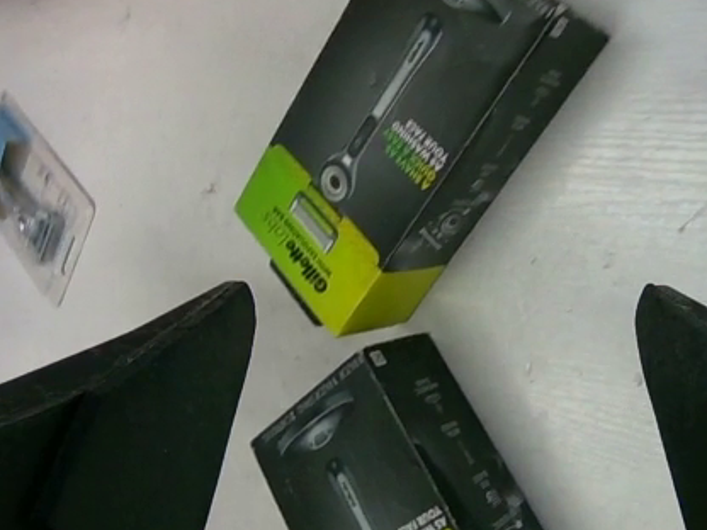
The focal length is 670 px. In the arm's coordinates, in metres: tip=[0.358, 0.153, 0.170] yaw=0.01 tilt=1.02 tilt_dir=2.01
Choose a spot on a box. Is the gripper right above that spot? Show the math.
Box: pixel (405, 510)
Where the gripper would land: (655, 253)
Offset right in the picture ≈ -0.092 m
Offset up in the picture ≈ -0.113 m
Picture right, in the arm's axes = (cos(yaw), sin(yaw)) = (cos(0.01), sin(0.01)) = (1.000, 0.010)
Picture up, in the arm's axes = (-sin(yaw), cos(yaw)) = (-0.010, 1.000)
Move = offset right × picture right + offset up × picture up = -0.092 × (1.000, 0.010) + (-0.113) × (-0.010, 1.000) = (-0.091, -0.114) m
Target = tip + move = (0.358, 0.153) + (-0.091, -0.114) = (0.267, 0.039) m
Length of the move = √((-0.091)² + (-0.114)²) = 0.146 m
Lined up (within 0.02 m)? 0.146 ≥ 0.02, so no
